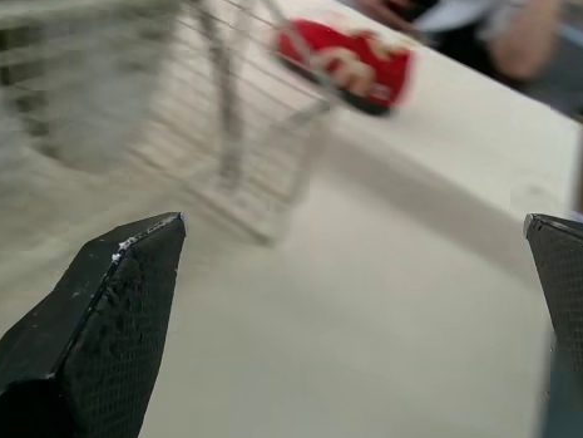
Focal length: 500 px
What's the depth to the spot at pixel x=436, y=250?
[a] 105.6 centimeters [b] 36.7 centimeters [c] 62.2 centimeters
b
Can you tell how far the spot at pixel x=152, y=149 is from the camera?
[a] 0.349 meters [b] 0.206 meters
a
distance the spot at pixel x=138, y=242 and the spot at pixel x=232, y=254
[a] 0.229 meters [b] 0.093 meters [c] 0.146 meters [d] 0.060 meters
a
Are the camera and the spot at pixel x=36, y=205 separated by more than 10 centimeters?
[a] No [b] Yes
b
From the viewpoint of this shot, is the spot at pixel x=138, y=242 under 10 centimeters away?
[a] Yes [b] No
a
